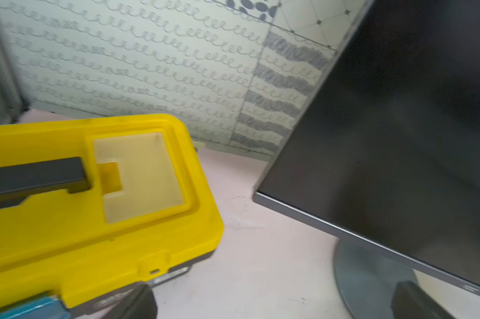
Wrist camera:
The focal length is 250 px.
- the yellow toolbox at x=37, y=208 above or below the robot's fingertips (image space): Above.
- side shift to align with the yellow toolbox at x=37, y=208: Left: 19.6 centimetres.
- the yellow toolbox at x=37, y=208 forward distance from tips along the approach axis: 10.4 centimetres.
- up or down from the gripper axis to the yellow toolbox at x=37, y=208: Down.
